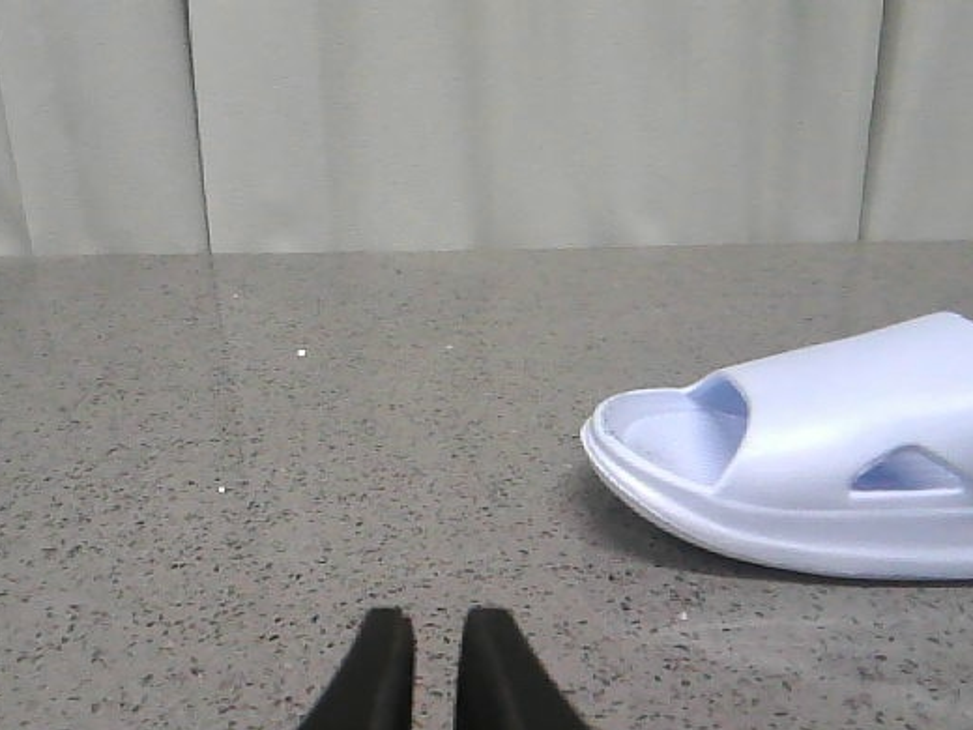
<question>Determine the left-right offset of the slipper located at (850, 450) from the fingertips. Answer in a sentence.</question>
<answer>My estimate is 11.9 cm right.</answer>
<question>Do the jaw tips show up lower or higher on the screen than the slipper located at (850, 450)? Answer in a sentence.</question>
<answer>In the picture, the jaw tips appear lower than the slipper located at (850, 450).</answer>
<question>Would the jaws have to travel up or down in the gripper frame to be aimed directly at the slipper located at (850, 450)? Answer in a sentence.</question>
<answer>Move down.</answer>
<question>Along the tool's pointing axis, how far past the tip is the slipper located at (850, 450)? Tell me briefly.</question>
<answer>Something like 14.5 cm.</answer>
